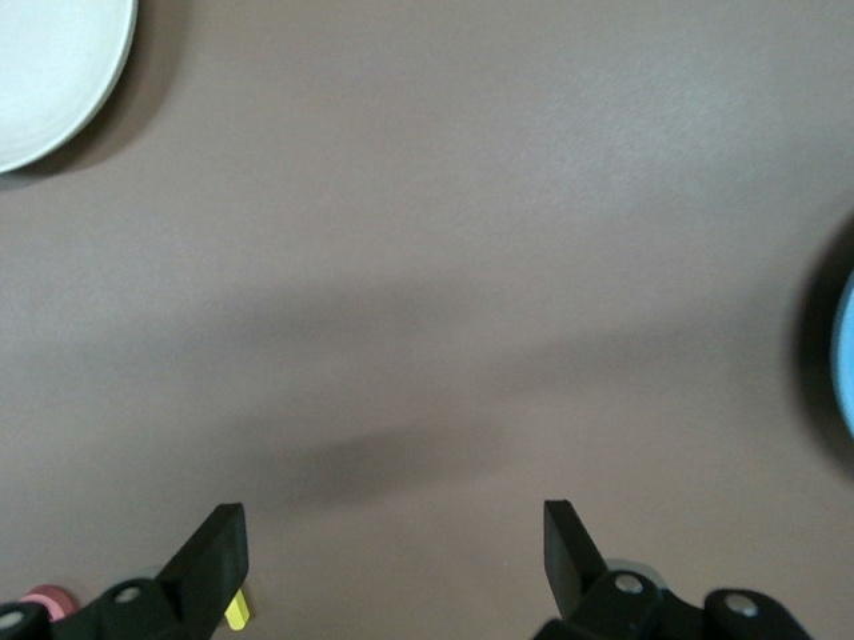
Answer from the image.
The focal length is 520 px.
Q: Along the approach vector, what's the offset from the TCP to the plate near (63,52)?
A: About 0.123 m along the axis.
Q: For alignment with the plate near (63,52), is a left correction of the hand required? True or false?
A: true
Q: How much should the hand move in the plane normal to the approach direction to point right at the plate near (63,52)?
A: The gripper should go 0.176 m to the left and 0.186 m up.
